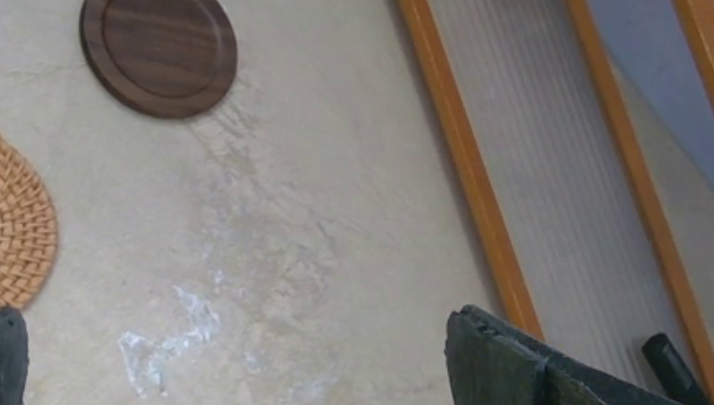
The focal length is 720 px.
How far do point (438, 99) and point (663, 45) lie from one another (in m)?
0.286

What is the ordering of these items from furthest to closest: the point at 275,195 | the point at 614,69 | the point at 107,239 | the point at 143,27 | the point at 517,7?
the point at 614,69, the point at 517,7, the point at 275,195, the point at 143,27, the point at 107,239

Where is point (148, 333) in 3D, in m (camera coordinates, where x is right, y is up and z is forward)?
(-0.103, -0.064, 0.338)

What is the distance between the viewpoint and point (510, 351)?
0.120 meters

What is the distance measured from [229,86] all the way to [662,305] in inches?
14.55

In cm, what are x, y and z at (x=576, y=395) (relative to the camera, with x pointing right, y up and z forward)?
(2.9, -2.6, 9.9)

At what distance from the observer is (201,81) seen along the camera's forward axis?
0.388m

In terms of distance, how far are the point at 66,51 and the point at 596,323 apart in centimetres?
39.1

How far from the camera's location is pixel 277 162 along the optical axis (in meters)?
0.411

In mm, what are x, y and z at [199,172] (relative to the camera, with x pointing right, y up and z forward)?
(-85, 16, 379)

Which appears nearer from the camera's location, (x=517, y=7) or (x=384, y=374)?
(x=384, y=374)

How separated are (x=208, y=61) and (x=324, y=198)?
4.05 inches

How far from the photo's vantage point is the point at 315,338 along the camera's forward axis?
39.4 cm

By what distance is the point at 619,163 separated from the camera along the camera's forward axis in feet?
1.917

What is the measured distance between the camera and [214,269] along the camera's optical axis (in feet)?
1.209

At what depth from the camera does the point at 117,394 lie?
321 millimetres

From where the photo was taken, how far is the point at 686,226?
0.637 m

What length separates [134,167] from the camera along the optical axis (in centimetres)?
35.7

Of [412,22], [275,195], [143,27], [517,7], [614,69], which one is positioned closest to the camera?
[143,27]

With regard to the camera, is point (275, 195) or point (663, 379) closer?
point (275, 195)

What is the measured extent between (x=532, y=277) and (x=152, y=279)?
0.874 ft

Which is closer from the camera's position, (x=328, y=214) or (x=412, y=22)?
(x=328, y=214)

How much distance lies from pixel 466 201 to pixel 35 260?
285mm
